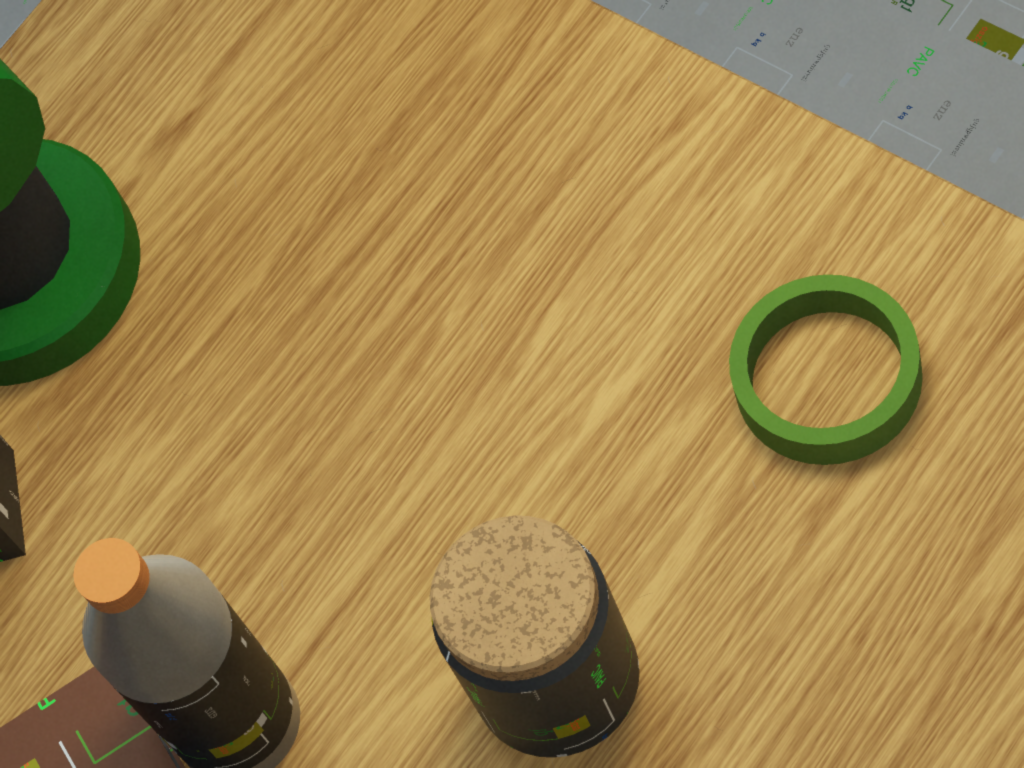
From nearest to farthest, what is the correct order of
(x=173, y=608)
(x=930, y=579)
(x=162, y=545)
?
(x=173, y=608), (x=930, y=579), (x=162, y=545)

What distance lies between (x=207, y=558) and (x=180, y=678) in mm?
184

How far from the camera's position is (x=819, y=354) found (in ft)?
4.515

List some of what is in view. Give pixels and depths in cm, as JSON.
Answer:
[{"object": "bottle", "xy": [184, 658], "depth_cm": 121.0}, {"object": "jar", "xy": [534, 636], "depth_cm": 121.2}]

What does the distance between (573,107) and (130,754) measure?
0.422 m

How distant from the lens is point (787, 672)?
1305mm

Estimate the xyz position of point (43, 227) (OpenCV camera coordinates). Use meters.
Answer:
(-0.244, -0.081, 1.421)

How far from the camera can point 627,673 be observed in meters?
1.285

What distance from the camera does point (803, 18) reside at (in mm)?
2405

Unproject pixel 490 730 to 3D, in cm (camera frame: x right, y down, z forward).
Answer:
(-1.0, 16.7, 131.4)

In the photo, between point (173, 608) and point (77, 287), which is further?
point (77, 287)

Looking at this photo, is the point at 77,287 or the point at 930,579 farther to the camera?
the point at 77,287

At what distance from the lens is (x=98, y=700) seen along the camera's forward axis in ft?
4.365

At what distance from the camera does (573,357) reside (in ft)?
4.603

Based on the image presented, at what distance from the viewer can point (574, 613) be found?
47.75 inches

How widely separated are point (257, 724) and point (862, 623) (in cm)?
29.3

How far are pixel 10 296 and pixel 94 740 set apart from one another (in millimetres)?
254

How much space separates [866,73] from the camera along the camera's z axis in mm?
2367
